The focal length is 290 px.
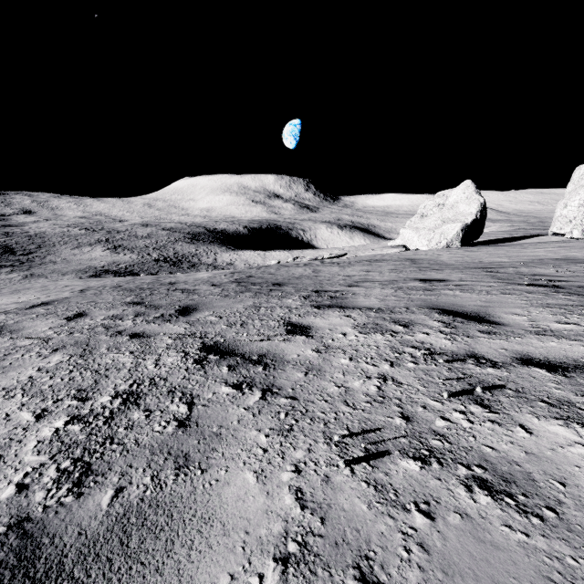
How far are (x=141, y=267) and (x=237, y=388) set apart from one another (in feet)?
174

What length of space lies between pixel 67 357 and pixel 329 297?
4026 millimetres

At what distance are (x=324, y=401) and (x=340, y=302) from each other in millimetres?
3090

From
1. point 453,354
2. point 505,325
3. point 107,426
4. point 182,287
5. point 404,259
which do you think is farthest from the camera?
point 404,259

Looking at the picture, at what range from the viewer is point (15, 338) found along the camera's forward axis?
3883 millimetres

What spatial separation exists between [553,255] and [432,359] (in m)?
11.8

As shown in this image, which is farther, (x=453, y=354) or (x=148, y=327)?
(x=148, y=327)

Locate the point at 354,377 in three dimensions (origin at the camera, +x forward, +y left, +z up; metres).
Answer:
(2.31, -0.49, -0.67)

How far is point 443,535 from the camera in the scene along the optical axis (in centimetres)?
106

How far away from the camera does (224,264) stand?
186 ft

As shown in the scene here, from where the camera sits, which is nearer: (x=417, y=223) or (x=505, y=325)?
(x=505, y=325)

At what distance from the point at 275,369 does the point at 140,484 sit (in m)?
1.32

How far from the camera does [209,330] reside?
3740 millimetres

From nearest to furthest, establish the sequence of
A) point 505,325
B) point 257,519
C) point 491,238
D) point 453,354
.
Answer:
point 257,519 → point 453,354 → point 505,325 → point 491,238

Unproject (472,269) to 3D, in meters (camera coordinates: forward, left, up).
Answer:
(8.96, -5.53, 0.69)

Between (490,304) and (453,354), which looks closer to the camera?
(453,354)

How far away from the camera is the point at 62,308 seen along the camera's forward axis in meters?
5.96

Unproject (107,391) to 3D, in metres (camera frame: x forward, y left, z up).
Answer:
(2.25, 1.43, -0.76)

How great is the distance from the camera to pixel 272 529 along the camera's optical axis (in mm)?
1107

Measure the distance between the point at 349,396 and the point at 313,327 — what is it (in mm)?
1636

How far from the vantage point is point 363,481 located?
4.30ft

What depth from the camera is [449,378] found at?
7.07 feet

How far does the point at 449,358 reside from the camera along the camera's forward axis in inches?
96.9
